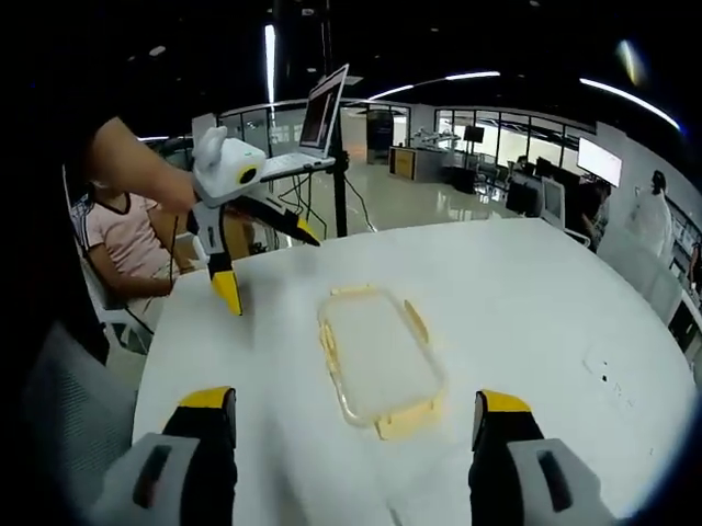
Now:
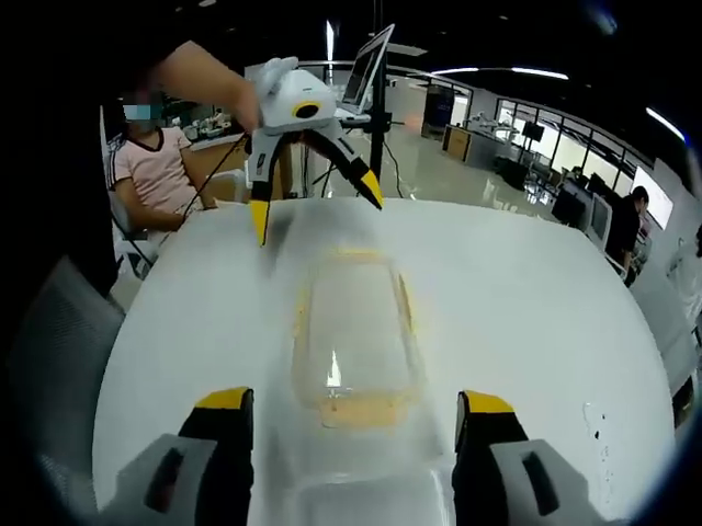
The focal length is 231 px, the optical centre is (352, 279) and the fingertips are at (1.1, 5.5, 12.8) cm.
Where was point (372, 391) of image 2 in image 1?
[413, 400]
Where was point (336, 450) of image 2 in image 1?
[396, 457]
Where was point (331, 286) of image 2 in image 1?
[345, 321]
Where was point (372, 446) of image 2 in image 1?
[427, 443]
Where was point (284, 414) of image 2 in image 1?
[345, 439]
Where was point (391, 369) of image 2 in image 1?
[420, 379]
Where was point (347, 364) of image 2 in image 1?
[384, 383]
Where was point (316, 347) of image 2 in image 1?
[353, 377]
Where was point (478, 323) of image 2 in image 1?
[478, 324]
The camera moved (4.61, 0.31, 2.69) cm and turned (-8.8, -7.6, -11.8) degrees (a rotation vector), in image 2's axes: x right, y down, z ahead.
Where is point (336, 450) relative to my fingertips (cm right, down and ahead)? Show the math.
In image 1: (396, 457)
Lens distortion: too large to triangulate
Depth by eye ≈ 13.8 cm
Right of the camera ≈ -1.2 cm
Down from the camera ≈ 12.8 cm
Offset = (right, down, depth) − fingertips = (-1.2, 12.8, 13.8) − (1.1, 5.5, 12.8) = (-2.3, 7.3, 1.0) cm
Between the fingers? no
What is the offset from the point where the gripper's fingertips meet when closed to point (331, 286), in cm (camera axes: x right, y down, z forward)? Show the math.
In image 1: (345, 321)
Lens distortion: small
Corrected for the turn = (345, 321) rotated by (8.8, 7.6, 11.8) degrees = (371, 286)
Shift in x = 371 − 331 = 40 px
Pixels from centre = 371 − 352 = 19 px
Depth = (focal length × move right − pixels from centre × move ahead) / shift = (231 × 4.61 − 19 × 2.69) / 40 = (1064.91 − 51.11) / 40 = 1013.8 / 40 = 25.3 cm
Right of the camera = (x − centre x) × depth / focal length = (331 − 352) × 25.3 / 231 = -2.3 cm
Down from the camera = (y − centre y) × depth / focal length = (286 − 279) × 25.3 / 231 = 0.8 cm
Offset = (right, down, depth) − fingertips = (-2.3, 0.8, 25.3) − (1.1, 5.5, 12.8) = (-3.4, -4.7, 12.5) cm
Between the fingers? no
